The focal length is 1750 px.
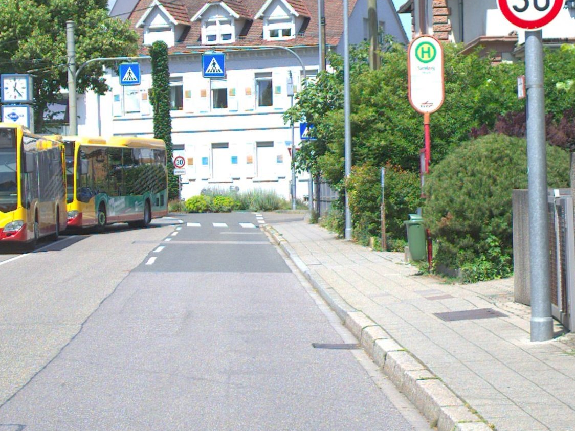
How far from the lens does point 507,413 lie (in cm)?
1151

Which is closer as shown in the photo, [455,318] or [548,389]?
[548,389]

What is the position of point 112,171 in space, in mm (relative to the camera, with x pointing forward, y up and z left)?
(58603, 1489, 5844)

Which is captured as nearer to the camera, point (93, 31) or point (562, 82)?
point (562, 82)

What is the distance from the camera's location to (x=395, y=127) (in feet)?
138

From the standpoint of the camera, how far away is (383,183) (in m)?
38.8

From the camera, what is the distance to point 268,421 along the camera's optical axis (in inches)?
478

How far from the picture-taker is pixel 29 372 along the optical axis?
1507cm

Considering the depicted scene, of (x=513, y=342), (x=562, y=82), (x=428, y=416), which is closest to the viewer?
(x=428, y=416)

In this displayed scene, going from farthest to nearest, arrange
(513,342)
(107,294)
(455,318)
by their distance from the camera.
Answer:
(107,294), (455,318), (513,342)

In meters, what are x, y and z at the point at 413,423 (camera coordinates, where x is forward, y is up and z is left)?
(12.04, -1.42, -0.86)

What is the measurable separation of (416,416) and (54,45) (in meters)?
58.8

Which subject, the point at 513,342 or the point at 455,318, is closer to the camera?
the point at 513,342

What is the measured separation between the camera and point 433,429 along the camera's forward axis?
462 inches

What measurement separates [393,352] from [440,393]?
11.9 feet

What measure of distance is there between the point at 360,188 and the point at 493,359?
2793 cm

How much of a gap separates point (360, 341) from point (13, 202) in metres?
22.3

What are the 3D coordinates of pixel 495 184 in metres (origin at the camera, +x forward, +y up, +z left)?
(24.52, 0.43, -2.90)

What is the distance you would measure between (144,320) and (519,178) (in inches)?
252

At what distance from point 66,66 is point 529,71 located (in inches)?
1286

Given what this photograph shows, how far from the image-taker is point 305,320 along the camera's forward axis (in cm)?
2117

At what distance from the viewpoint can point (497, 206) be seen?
79.3 feet

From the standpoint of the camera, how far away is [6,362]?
632 inches
